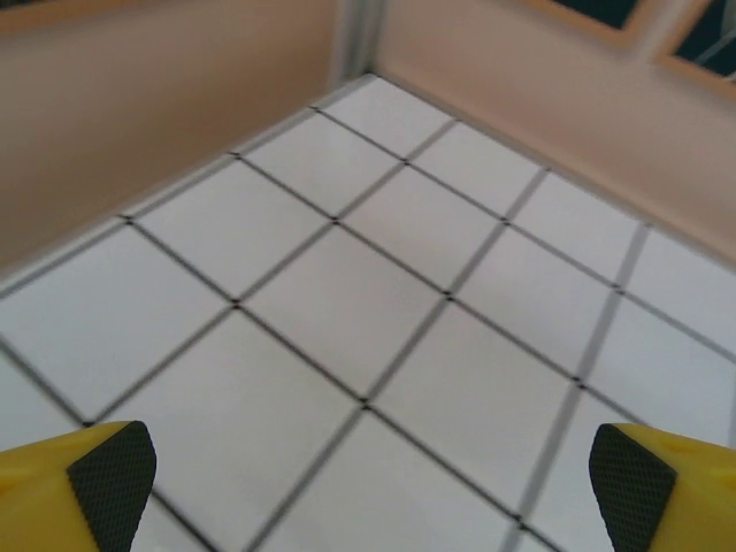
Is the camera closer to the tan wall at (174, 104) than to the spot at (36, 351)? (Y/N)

N

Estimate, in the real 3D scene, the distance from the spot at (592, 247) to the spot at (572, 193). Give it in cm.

approximately 6.6 centimetres

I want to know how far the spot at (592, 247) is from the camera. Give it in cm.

approximately 37.4 centimetres

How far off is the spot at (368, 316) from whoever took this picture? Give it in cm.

approximately 29.4 centimetres

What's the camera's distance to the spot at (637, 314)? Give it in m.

approximately 0.336 metres

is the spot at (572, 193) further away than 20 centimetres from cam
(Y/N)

Y

